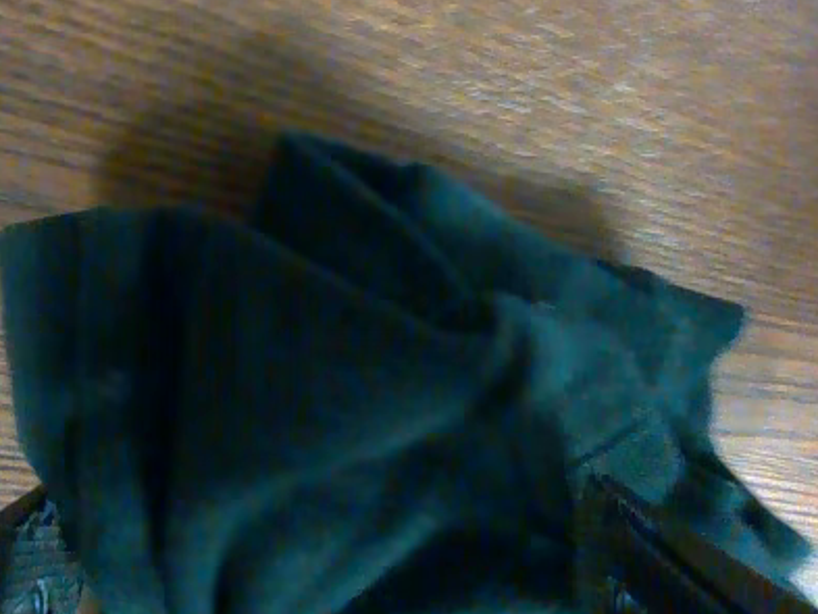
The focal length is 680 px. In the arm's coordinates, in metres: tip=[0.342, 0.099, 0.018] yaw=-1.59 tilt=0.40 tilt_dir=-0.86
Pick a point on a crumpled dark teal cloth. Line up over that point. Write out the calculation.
Crumpled dark teal cloth: pixel (352, 379)
Spot straight below the gripper: (324, 515)
Error right in the image ≈ 0.003 m
Error up in the image ≈ 0.021 m
Image right, in the arm's axes = (cos(yaw), sin(yaw)) = (cos(-1.59), sin(-1.59)) = (-0.019, -1.000)
Image up, in the arm's axes = (-sin(yaw), cos(yaw)) = (1.000, -0.019)
Move = error right × image right + error up × image up = 0.003 × (-0.019, -1.000) + 0.021 × (1.000, -0.019) = (0.021, -0.003) m
Target = tip + move = (0.342, 0.099) + (0.021, -0.003) = (0.363, 0.096) m
Distance to move = √(0.021² + (-0.003)²) = 0.021 m
Already lined up (within 0.02 m)? 0.021 ≥ 0.02, so no
